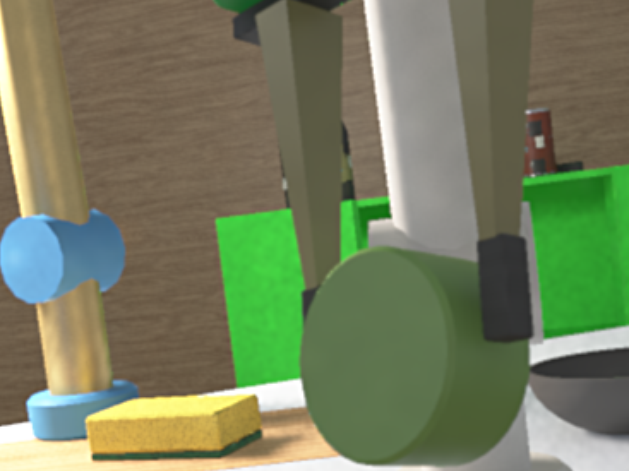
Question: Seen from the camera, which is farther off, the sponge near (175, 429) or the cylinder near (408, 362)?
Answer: It would be the sponge.

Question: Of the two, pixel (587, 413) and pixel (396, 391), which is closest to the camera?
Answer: Pixel (396, 391) is closest.

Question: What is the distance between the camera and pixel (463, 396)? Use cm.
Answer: I'd estimate 21.2 cm.

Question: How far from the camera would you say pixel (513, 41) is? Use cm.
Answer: Around 22.6 cm.

